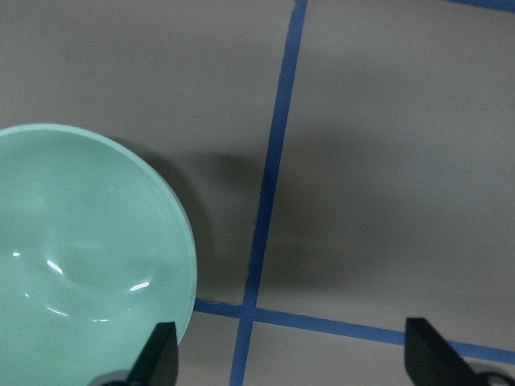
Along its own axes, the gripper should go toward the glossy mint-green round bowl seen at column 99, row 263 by 0.120 metres left and 0.001 metres up.
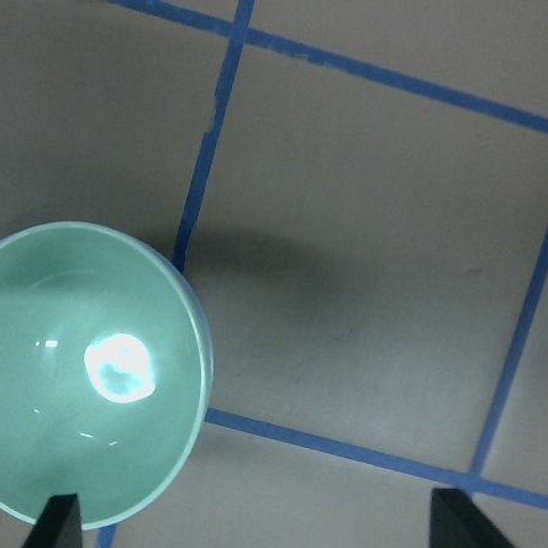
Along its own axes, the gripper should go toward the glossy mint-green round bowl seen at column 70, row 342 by 0.100 metres left and 0.006 metres up.
